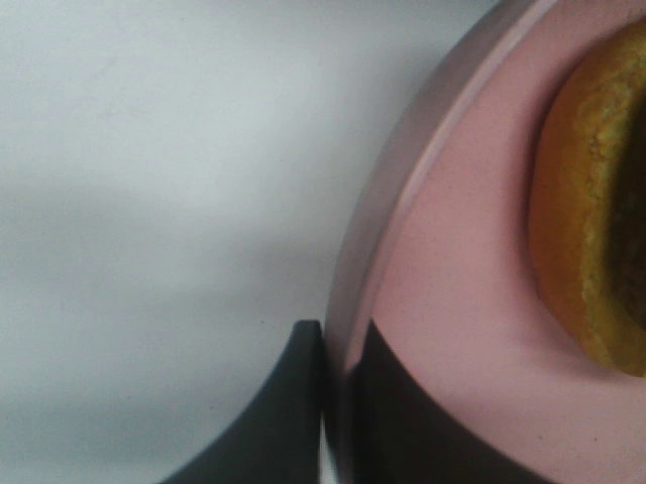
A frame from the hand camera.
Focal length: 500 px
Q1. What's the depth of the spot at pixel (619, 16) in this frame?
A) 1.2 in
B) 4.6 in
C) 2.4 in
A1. B

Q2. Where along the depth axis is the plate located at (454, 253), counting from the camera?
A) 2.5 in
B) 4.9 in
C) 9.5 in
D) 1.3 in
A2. B

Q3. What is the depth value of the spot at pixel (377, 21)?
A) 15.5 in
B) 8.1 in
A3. B

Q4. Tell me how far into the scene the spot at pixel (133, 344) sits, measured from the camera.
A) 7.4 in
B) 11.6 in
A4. A

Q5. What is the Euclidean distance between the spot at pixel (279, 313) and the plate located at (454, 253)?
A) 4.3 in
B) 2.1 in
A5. A

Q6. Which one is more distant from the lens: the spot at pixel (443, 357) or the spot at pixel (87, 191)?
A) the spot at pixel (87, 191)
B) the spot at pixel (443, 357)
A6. A

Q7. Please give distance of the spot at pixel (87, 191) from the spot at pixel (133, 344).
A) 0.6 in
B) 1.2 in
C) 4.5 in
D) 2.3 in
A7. D

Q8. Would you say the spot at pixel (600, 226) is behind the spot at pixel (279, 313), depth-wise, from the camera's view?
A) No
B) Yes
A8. A

